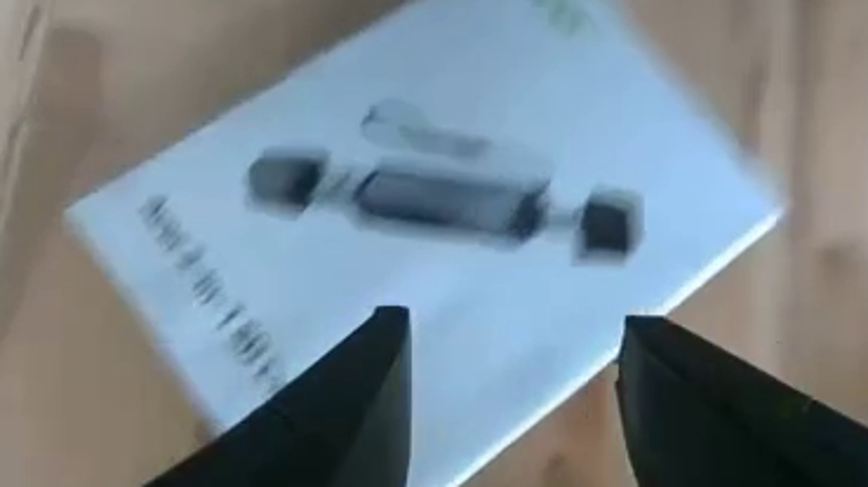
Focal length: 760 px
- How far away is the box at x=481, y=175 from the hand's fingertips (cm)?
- Around 5.3 cm.
